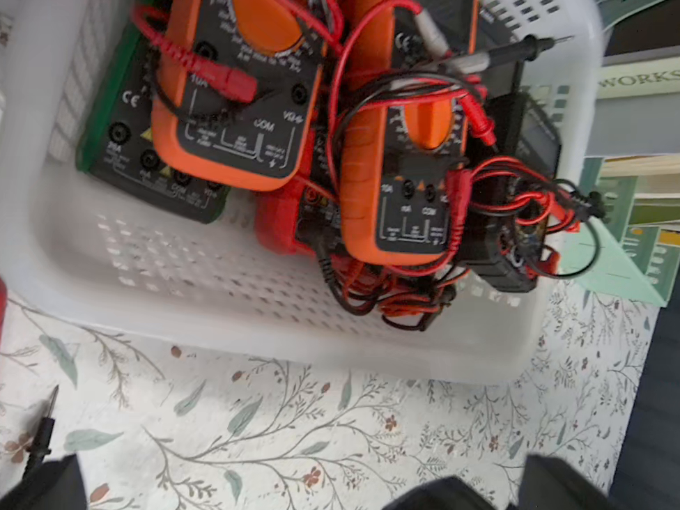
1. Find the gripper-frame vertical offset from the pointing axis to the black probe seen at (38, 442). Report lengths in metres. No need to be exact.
Go 0.12 m down.
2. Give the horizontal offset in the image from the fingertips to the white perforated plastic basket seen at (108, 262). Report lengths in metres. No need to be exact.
0.07 m to the left.
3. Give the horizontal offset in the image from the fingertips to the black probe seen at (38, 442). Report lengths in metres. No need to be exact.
0.13 m to the left.
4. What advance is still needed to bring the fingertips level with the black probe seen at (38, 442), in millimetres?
Roughly 102 mm ahead of the tips.
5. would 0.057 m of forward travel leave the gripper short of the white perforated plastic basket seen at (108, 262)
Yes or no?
yes
